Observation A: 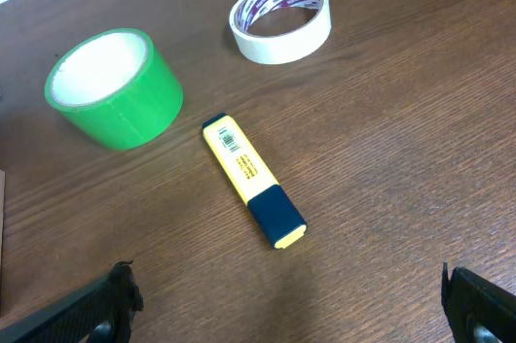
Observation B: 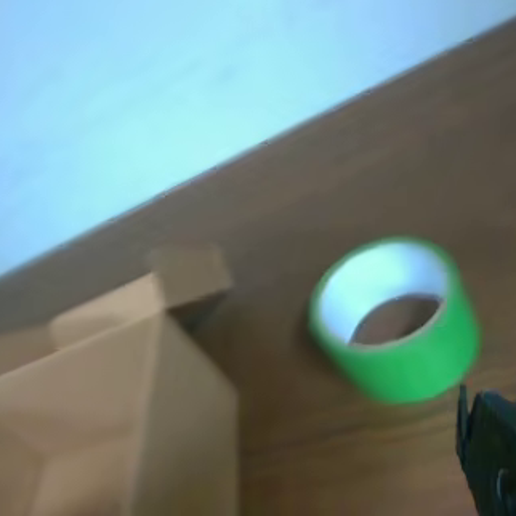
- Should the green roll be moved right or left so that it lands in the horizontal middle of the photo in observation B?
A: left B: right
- A
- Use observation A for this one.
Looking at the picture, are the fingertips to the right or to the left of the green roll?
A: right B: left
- A
